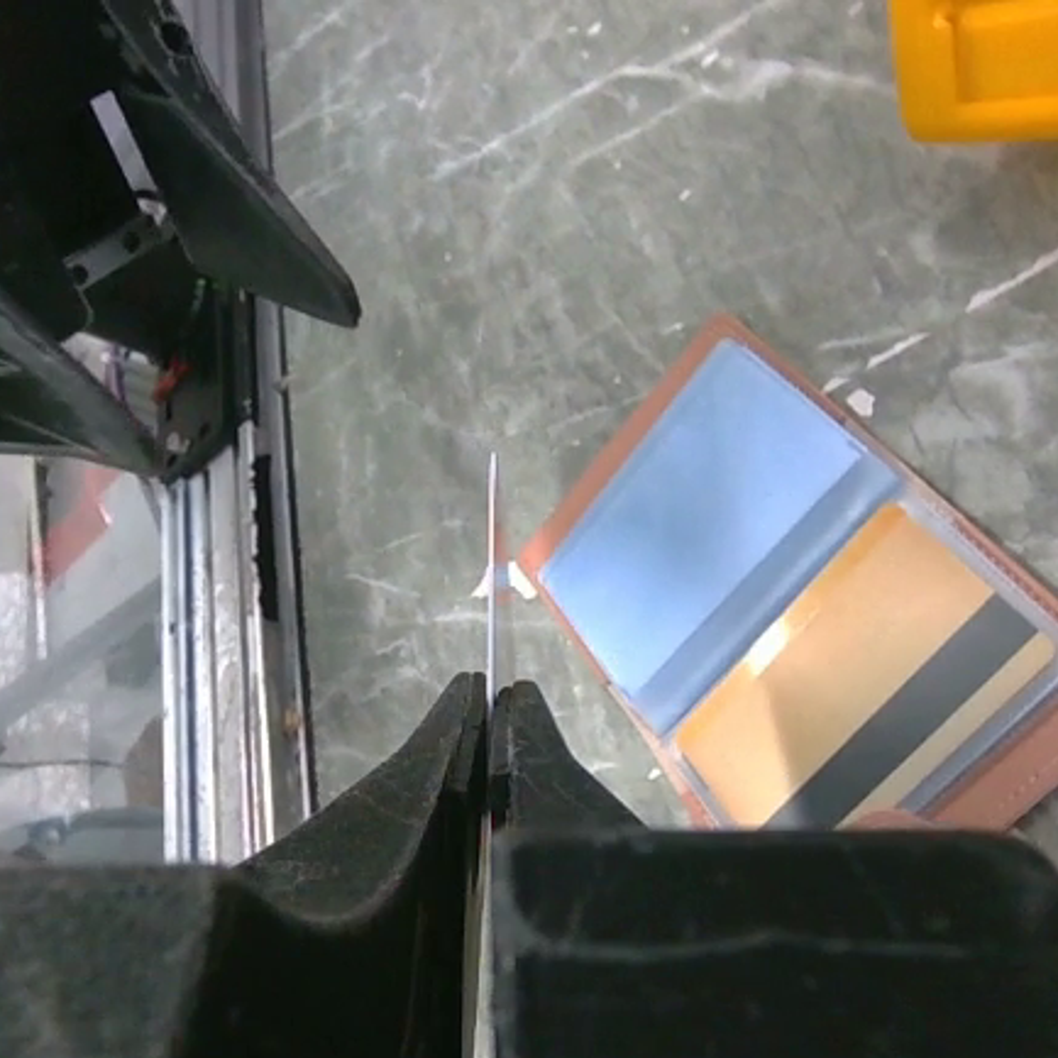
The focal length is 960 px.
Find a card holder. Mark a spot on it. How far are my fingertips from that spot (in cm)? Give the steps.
Where the fingertips would meet: pixel (514, 688), depth ≈ 14.9 cm
Card holder: pixel (827, 658), depth ≈ 23.9 cm
Forward = object depth - fingertip depth = 23.9 - 14.9 = 9.0 cm
Right of the fingertips ≈ 7.6 cm
Down from the fingertips ≈ 0.3 cm
Distance = sqrt(forward^2 + right^2 + down^2) = sqrt(9.0^2 + 7.6^2 + 0.3^2) = 11.8 cm
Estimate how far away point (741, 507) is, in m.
0.26
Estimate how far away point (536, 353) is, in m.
0.35
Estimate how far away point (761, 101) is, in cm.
30.1
